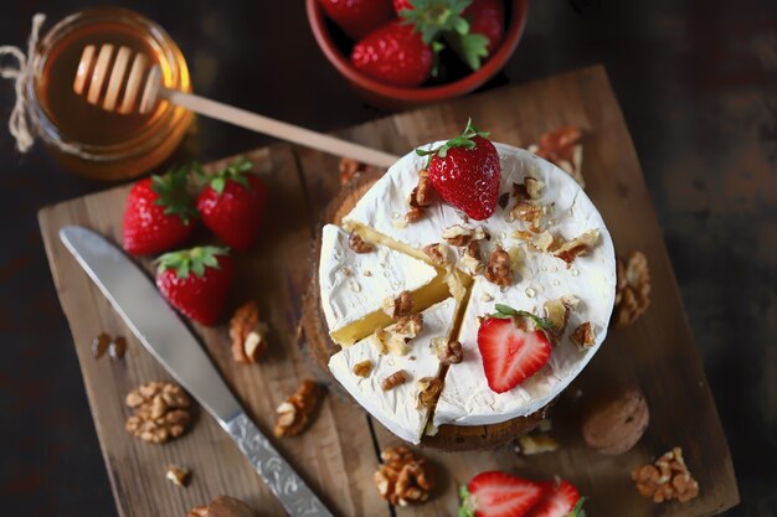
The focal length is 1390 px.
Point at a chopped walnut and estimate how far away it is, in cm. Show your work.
Pixel: (632, 289)
Edges: (626, 325), (637, 252)
Size in the image = √((637 - 626)² + (325 - 252)²) = 74 px
Physical size ≈ 3.2 cm
Depth = focal length · physical size / size in the image = 1390 · 3.2 / 74 = 60.1 cm
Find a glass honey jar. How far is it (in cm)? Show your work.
Pixel: (92, 123)
Edges: (80, 13), (128, 177)
Size in the image = √((128 - 80)² + (177 - 13)²) = 171 px
Physical size ≈ 7.6 cm
Depth = focal length · physical size / size in the image = 1390 · 7.6 / 171 = 61.8 cm
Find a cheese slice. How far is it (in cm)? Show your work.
Pixel: (386, 365)
Edges: (369, 410), (452, 298)
Size in the image = √((452 - 369)² + (410 - 298)²) = 139 px
Physical size ≈ 5.1 cm
Depth = focal length · physical size / size in the image = 1390 · 5.1 / 139 = 51.0 cm
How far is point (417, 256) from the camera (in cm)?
51.4
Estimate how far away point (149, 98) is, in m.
0.599
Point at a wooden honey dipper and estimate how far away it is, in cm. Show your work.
Pixel: (148, 91)
Edges: (78, 68), (394, 163)
Size in the image = √((394 - 78)² + (163 - 68)²) = 330 px
Physical size ≈ 14.2 cm
Depth = focal length · physical size / size in the image = 1390 · 14.2 / 330 = 59.8 cm
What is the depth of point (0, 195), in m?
0.638
